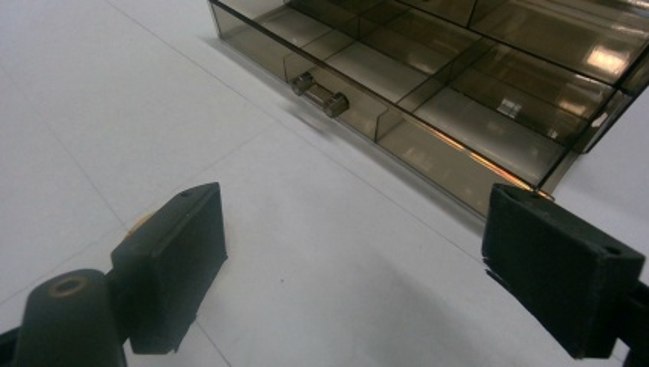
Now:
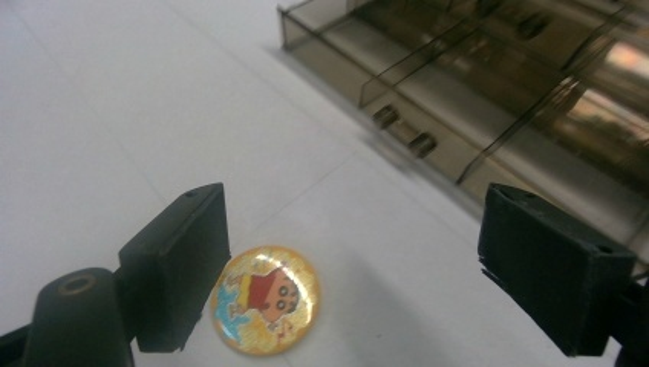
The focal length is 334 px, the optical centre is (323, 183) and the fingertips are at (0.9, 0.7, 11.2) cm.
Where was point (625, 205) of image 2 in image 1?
[537, 152]
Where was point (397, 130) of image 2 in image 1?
[313, 93]
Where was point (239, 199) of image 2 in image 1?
[159, 168]
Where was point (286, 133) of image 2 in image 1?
[213, 108]
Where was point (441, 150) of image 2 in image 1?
[354, 108]
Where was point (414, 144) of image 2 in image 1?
[328, 104]
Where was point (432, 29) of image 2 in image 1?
[358, 9]
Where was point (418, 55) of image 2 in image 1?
[339, 29]
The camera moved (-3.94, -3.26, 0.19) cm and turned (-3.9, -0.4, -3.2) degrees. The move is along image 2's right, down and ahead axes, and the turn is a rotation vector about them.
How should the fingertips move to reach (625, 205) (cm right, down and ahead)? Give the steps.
Match in image 1: (537, 152)
Lens distortion: small
Corrected for the turn = (537, 152) rotated by (3.9, 0.4, 3.2) degrees = (544, 141)
Disparity in x = 544 - 625 = -81 px
Pixels from centre = 544 - 323 = 221 px
Depth = (focal length · move right - pixels from centre · move ahead) / disparity = (334 · (-3.94) - 221 · 0.19) / (-81) = (-1315.96 - 41.99) / (-81) = -1357.95 / (-81) = 16.8 cm
Right of the camera = (x - centre x) · depth / focal length = (625 - 323) · 16.8 / 334 = 15.2 cm
Down from the camera = (y - centre y) · depth / focal length = (205 - 183) · 16.8 / 334 = 1.1 cm
From the fingertips = (right, down, depth) - fingertips = (15.2, 1.1, 16.8) - (0.9, 0.7, 11.2) = (14.3, 0.4, 5.6) cm
Between the fingers? no
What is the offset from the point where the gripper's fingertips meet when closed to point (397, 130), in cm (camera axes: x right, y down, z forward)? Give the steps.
Match in image 1: (313, 93)
Lens distortion: small
Corrected for the turn = (313, 93) rotated by (3.9, 0.4, 3.2) degrees = (321, 68)
Disparity in x = 321 - 397 = -76 px
Pixels from centre = 321 - 323 = -2 px
Depth = (focal length · move right - pixels from centre · move ahead) / disparity = (334 · (-3.94) - (-2) · 0.19) / (-76) = (-1315.96 - (-0.38)) / (-76) = -1315.58 / (-76) = 17.3 cm
Right of the camera = (x - centre x) · depth / focal length = (397 - 323) · 17.3 / 334 = 3.8 cm
Down from the camera = (y - centre y) · depth / focal length = (130 - 183) · 17.3 / 334 = -2.7 cm
From the fingertips = (right, down, depth) - fingertips = (3.8, -2.7, 17.3) - (0.9, 0.7, 11.2) = (2.9, -3.4, 6.1) cm
Between the fingers? no
